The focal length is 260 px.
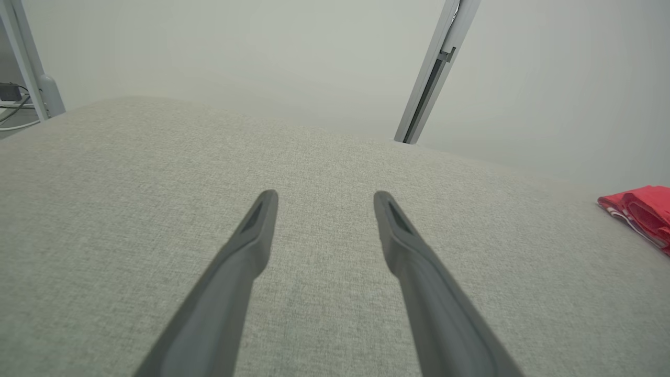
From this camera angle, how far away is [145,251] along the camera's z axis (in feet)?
0.571

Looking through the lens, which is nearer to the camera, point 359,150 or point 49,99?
point 359,150

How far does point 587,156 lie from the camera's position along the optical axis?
737mm

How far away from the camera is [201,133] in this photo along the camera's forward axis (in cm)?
32.2

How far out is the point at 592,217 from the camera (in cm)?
33.3

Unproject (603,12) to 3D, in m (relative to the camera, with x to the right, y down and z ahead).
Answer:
(0.622, -0.386, 0.537)

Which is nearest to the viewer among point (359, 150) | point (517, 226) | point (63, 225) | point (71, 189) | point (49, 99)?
point (63, 225)

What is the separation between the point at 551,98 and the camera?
0.656m

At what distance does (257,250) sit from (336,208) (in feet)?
0.552

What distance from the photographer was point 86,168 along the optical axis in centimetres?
23.0

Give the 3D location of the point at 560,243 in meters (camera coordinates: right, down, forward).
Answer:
(0.246, 0.068, 0.266)

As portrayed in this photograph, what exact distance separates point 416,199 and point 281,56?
519mm

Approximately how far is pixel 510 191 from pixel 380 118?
0.422 metres

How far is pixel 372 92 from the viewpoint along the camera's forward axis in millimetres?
665

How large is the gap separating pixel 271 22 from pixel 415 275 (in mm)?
665

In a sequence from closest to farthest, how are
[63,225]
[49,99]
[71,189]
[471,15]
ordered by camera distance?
[63,225] → [71,189] → [471,15] → [49,99]

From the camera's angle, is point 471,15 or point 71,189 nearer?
point 71,189

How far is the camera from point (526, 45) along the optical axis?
0.592m

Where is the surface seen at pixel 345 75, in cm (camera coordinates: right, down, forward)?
(3.1, -26.5, 64.4)

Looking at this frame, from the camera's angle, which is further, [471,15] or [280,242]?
[471,15]

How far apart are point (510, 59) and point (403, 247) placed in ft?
2.460

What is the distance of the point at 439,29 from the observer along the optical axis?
58.3cm

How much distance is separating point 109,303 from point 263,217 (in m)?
0.137
